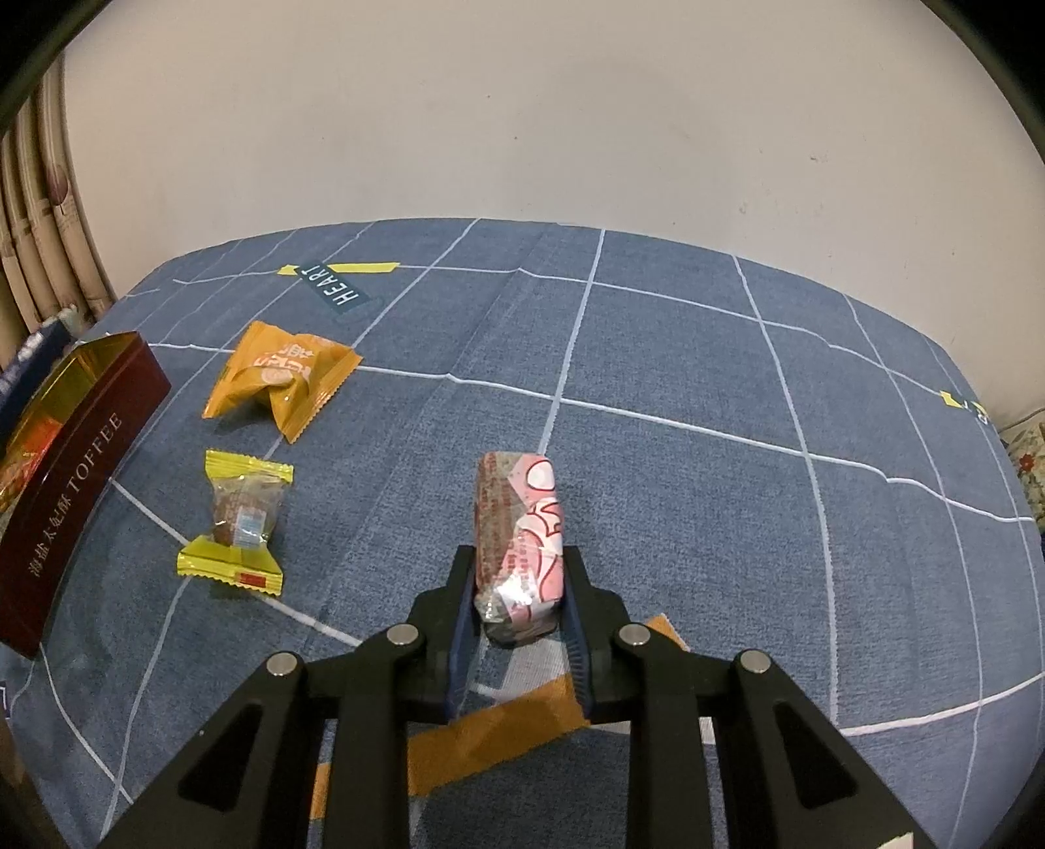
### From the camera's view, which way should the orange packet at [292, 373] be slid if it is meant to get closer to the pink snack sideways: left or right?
right

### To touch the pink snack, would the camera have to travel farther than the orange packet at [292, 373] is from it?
no

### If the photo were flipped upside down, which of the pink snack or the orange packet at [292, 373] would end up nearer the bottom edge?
the orange packet

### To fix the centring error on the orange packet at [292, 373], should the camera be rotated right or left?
left

